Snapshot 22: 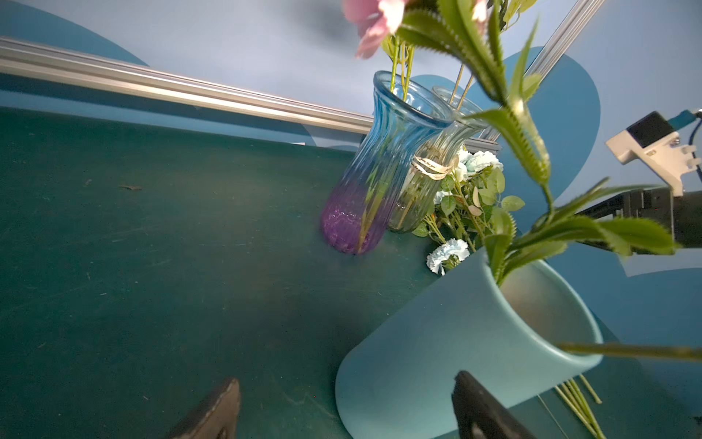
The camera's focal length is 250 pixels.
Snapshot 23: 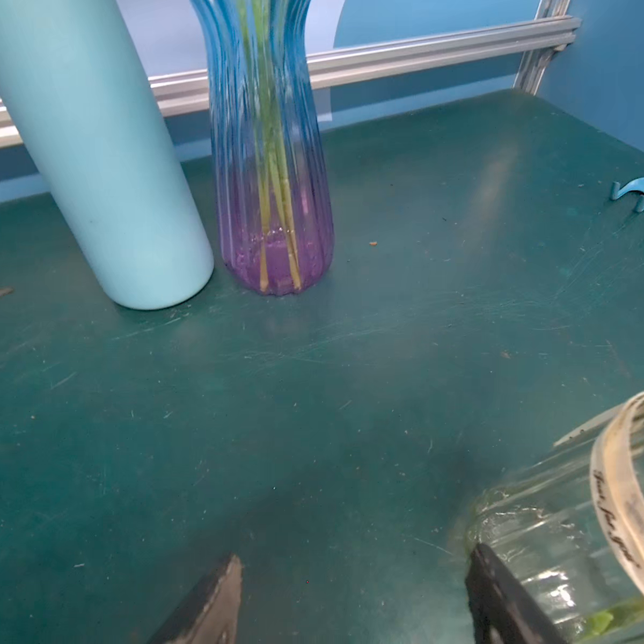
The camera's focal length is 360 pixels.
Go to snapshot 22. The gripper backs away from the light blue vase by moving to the left.
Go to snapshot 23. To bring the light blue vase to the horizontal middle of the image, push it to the right.
